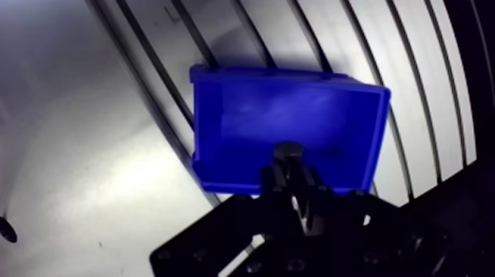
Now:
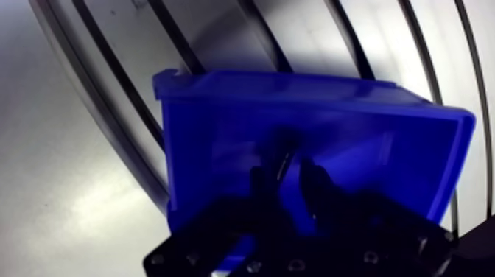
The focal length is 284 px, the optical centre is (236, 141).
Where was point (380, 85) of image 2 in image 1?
[336, 75]
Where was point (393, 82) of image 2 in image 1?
[346, 74]
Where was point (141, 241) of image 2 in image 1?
[166, 193]
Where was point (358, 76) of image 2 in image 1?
[321, 71]
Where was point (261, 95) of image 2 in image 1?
[257, 77]
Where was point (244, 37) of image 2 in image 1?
[245, 44]
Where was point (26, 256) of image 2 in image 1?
[56, 221]
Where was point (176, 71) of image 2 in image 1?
[200, 66]
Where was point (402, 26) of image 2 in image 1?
[352, 35]
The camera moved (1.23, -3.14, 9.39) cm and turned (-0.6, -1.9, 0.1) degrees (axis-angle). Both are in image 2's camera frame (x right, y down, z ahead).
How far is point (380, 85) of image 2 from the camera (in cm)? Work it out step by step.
Match in image 1: (336, 75)
Lens distortion: too large to triangulate
Depth ≈ 16.8 cm
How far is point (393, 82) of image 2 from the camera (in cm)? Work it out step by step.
Match in image 1: (346, 74)
Lens distortion: too large to triangulate
Depth ≈ 17.1 cm
